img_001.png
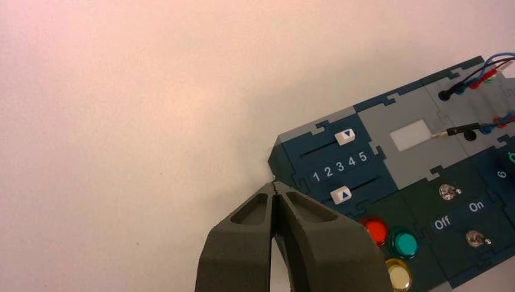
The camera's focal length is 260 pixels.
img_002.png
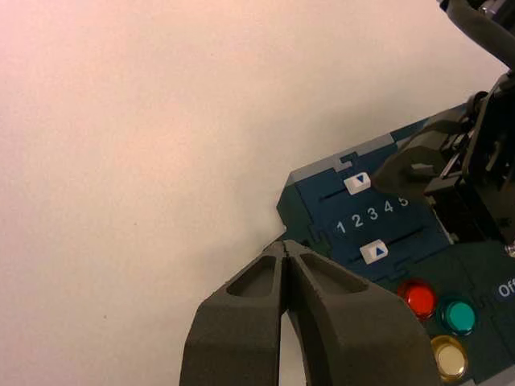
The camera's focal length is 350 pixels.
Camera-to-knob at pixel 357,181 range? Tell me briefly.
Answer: 295 mm from the camera.
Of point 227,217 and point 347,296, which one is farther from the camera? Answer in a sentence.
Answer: Point 227,217 is the more distant one.
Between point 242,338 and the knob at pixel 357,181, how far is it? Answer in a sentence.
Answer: It comes to 243 mm.
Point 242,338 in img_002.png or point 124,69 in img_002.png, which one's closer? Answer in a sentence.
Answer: Point 242,338 in img_002.png is the nearer one.
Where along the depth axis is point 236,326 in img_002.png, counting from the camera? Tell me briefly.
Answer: About 75 mm from the camera.
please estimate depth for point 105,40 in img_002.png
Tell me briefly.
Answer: Somewhere near 417 mm.
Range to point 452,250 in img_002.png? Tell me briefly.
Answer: 286 mm, roughly.
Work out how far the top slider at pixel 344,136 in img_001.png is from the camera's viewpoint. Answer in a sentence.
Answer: It's about 288 mm away.
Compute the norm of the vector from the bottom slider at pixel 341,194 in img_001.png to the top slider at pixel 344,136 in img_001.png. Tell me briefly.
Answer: Roughly 63 mm in a straight line.
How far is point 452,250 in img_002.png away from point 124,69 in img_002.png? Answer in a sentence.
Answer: That's roughly 390 mm.
